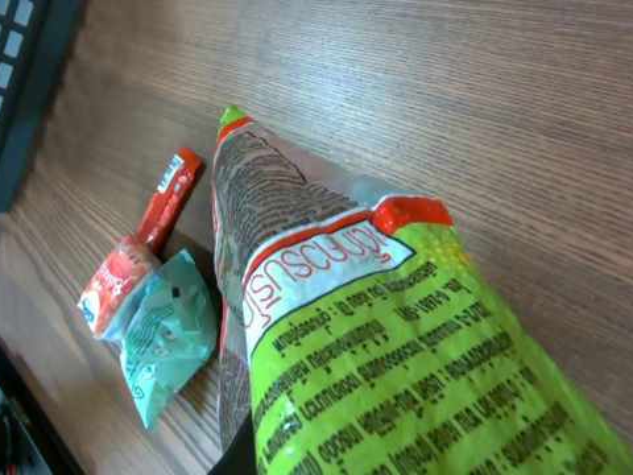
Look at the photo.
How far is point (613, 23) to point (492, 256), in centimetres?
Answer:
Approximately 12.7 centimetres.
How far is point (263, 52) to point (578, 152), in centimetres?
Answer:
Approximately 22.9 centimetres.
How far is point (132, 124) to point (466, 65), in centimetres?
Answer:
Approximately 30.9 centimetres.
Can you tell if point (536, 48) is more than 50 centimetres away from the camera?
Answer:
Nope.
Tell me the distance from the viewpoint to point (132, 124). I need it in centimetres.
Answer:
Approximately 40.7 centimetres.
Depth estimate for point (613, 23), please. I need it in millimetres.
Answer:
Approximately 212 millimetres.
